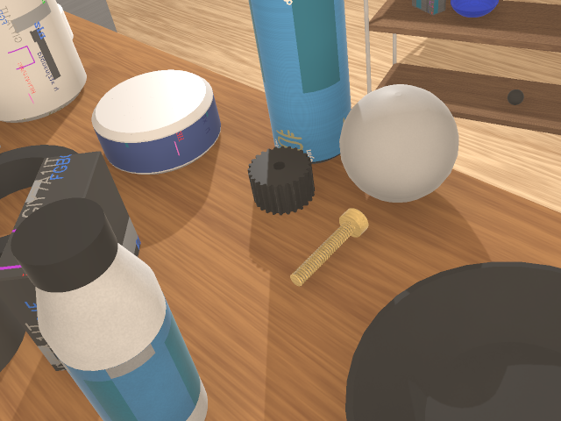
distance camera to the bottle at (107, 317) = 19.1 centimetres
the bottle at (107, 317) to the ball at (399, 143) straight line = 17.2 centimetres
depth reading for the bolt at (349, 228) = 31.8 centimetres
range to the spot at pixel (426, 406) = 24.4 centimetres
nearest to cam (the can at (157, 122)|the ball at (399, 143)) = the ball
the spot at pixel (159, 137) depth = 37.0 centimetres
